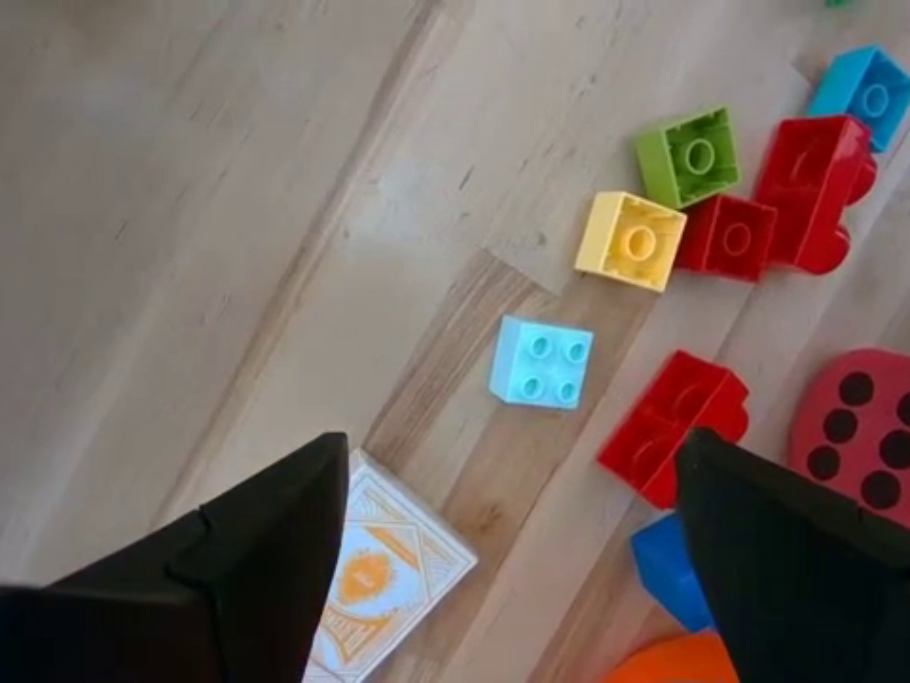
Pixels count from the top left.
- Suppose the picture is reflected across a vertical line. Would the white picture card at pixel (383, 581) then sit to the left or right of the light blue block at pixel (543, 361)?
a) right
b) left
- a
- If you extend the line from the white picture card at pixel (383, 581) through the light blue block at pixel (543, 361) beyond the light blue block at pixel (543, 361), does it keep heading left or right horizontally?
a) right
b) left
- a
